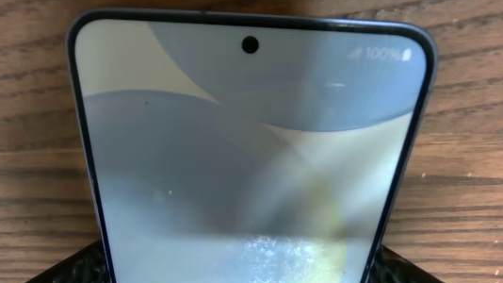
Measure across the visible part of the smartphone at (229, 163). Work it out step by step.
Real size ≈ 7.3 cm
Edges: (87, 163), (405, 163)
Size in pixels = 405 − 87 = 318 px
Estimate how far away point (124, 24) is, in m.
0.057
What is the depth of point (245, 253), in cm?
8.1
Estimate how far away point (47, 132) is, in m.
0.080
